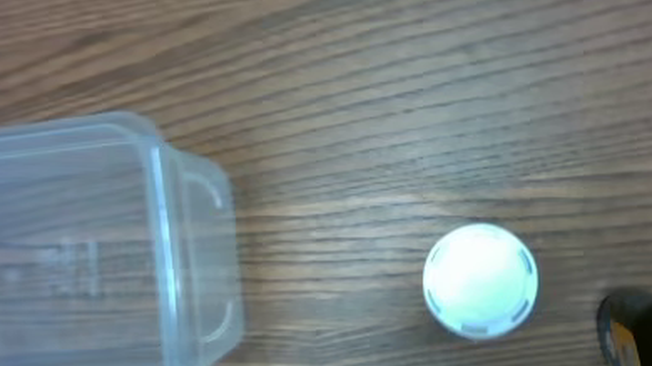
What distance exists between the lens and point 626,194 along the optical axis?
0.893 ft

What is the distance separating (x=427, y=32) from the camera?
0.301 metres

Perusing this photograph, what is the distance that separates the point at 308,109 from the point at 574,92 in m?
0.145

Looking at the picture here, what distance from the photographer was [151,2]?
34.0cm

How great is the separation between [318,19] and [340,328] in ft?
0.576

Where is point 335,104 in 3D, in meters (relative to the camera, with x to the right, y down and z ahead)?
(0.006, -0.044, 0.310)

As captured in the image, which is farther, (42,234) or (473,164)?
(42,234)

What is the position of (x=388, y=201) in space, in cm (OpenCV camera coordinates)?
(3.5, 1.0, 30.0)

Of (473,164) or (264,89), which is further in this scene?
(264,89)

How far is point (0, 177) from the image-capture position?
0.357m

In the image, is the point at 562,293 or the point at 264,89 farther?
the point at 264,89

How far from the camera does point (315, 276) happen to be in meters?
0.307

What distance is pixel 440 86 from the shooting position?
0.976ft

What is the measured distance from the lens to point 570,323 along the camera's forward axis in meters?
0.274

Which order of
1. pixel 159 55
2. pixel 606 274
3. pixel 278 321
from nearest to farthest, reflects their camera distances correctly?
pixel 606 274 → pixel 278 321 → pixel 159 55

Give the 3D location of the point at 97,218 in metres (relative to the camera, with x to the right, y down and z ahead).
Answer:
(-0.138, 0.022, 0.340)

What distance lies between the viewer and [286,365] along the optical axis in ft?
1.011

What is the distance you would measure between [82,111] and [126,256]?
9.4 cm

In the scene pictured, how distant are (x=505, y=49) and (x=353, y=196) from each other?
115 millimetres

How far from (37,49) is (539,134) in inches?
12.07

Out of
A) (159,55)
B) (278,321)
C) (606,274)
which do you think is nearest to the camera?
(606,274)

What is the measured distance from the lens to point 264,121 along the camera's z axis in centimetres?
31.9

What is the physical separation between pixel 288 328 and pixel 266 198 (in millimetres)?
76
